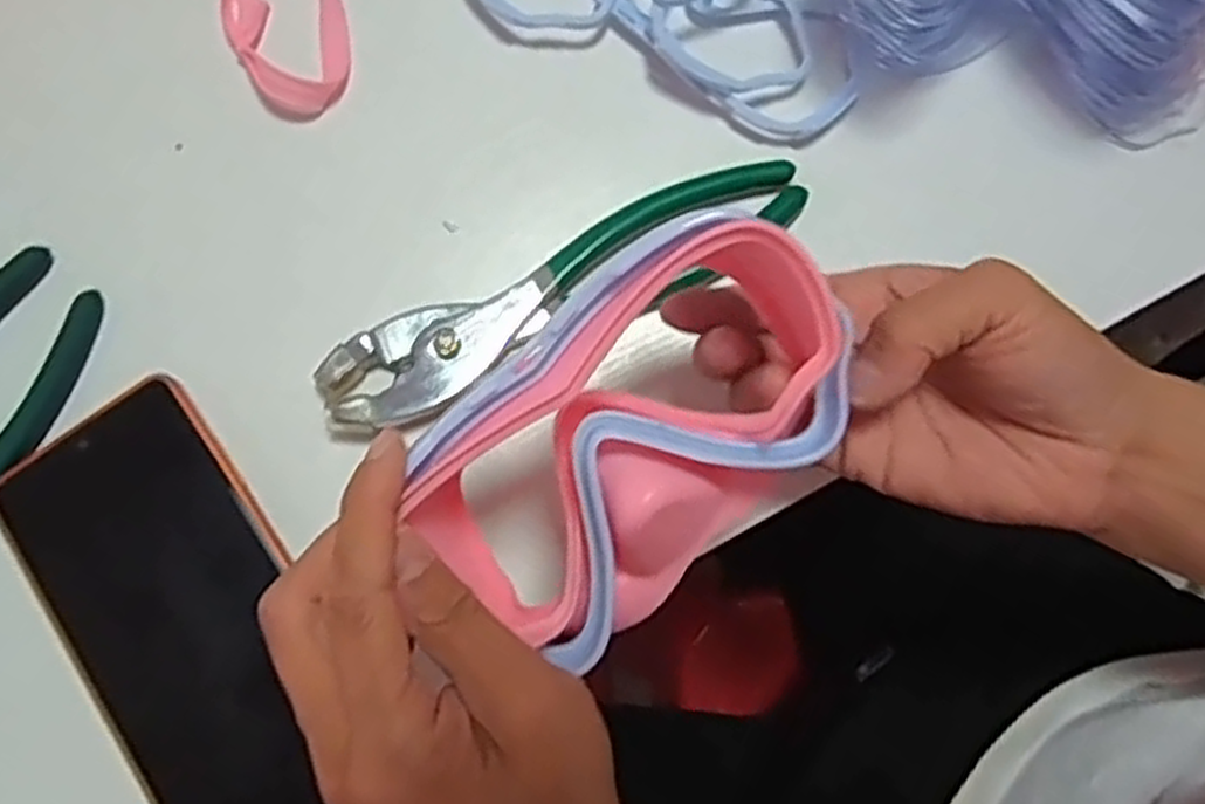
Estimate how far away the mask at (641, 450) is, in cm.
26.9
